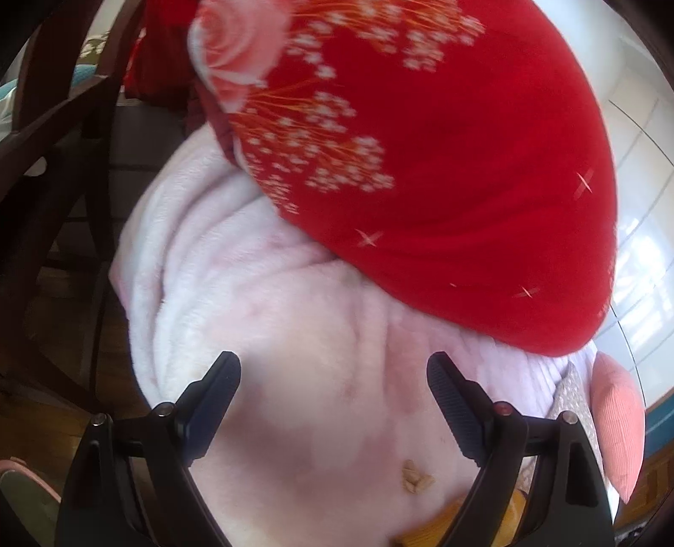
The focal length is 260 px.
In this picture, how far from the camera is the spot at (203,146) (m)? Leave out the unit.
0.173
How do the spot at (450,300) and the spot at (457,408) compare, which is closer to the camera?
spot at (457,408)
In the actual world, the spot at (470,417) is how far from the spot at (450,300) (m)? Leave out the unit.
0.151
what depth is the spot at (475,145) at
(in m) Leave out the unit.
0.096
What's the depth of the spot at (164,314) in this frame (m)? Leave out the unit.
0.141
